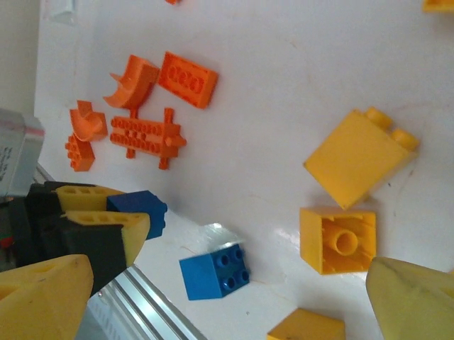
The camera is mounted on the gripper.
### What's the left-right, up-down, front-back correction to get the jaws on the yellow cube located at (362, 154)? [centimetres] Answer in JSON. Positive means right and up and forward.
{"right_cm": 6.1, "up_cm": 2.1, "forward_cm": 4.9}

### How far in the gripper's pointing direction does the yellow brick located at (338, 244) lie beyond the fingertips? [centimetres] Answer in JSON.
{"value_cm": 4.7}

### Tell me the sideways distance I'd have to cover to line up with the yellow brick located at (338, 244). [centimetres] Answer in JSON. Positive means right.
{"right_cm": 5.9}

